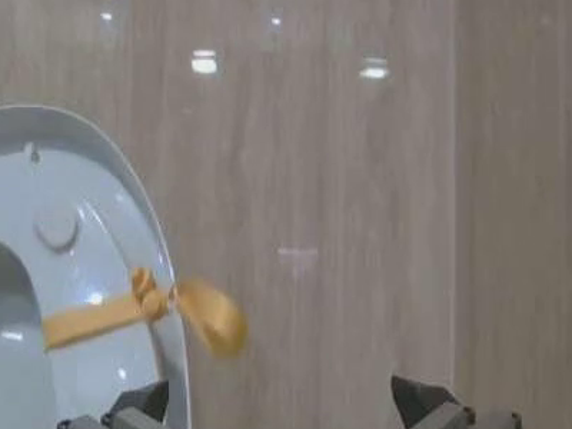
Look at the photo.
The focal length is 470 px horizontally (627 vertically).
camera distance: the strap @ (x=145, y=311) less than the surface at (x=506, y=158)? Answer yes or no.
yes
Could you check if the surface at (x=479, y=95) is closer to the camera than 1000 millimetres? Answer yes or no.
yes
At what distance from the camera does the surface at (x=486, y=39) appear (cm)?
67.0 centimetres
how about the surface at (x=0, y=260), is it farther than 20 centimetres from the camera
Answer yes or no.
yes
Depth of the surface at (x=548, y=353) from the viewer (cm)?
50.2 centimetres
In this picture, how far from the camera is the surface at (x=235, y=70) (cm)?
68.8 centimetres
